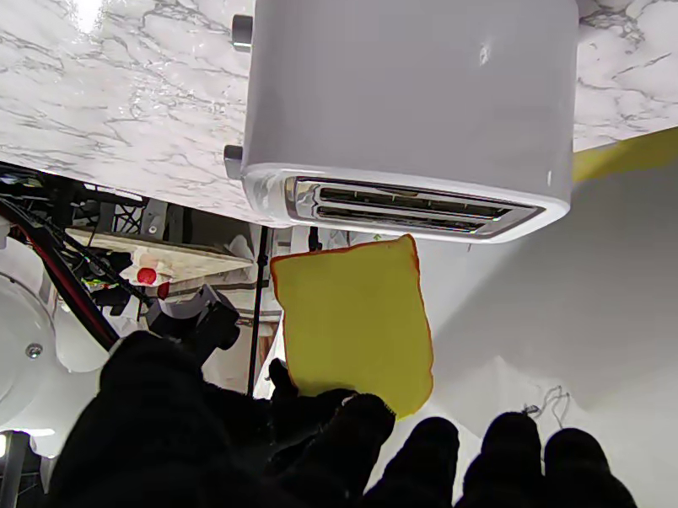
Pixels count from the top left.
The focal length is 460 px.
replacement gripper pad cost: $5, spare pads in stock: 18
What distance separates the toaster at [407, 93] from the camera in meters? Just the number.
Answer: 0.271
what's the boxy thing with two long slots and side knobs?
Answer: a toaster
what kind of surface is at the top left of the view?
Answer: It's a glossy white surface with a grey marble pattern.
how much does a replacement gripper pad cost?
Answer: A replacement gripper pad costs $5.
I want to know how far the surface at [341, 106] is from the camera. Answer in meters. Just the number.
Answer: 0.267
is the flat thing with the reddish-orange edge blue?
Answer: No, it's yellow with a reddish-orange edge.
